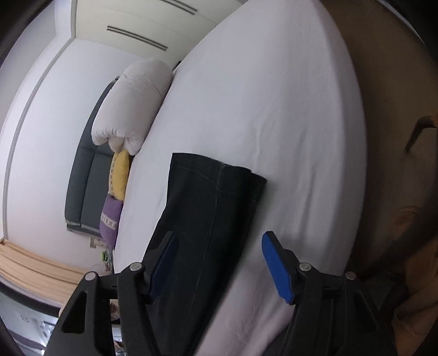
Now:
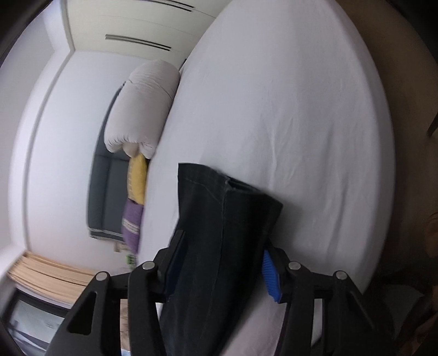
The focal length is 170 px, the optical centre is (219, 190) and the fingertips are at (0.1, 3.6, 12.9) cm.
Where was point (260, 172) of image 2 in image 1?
[246, 158]
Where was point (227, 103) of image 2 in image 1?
[218, 104]
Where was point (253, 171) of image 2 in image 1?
[240, 157]
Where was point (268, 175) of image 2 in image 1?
[252, 161]
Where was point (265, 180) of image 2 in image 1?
[250, 164]
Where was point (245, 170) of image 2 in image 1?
[233, 157]
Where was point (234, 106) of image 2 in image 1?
[223, 107]
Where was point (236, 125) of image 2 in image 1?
[223, 122]
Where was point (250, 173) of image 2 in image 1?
[238, 159]
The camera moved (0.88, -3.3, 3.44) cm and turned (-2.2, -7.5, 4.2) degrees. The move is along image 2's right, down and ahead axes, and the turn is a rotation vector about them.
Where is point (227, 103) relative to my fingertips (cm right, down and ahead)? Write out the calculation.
In image 1: (218, 104)
Lens distortion: small
Without the rotation = (218, 104) rotated by (2.2, 7.5, -4.2) degrees = (234, 95)
Disparity in y = 95 - 103 = -8 px, too small to triangulate
Depth by eye ≈ 24.0 cm
Right of the camera ≈ 1.3 cm
Down from the camera ≈ -13.5 cm
From the fingertips = (right, down, depth) - fingertips = (1.3, -13.5, 24.0) - (0.1, 3.6, 12.9) = (1.2, -17.1, 11.1) cm
If I closed now, would that point be between the fingertips? no
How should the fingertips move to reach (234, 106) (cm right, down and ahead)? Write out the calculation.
In image 1: (223, 107)
Lens distortion: small
Without the rotation = (223, 107) rotated by (2.2, 7.5, -4.2) degrees = (239, 97)
Disparity in y = 97 - 106 = -9 px, too small to triangulate
Depth by eye ≈ 22.0 cm
Right of the camera ≈ 2.0 cm
Down from the camera ≈ -11.9 cm
From the fingertips = (right, down, depth) - fingertips = (2.0, -11.9, 22.0) - (0.1, 3.6, 12.9) = (1.9, -15.5, 9.1) cm
If I closed now, would that point be between the fingertips? no
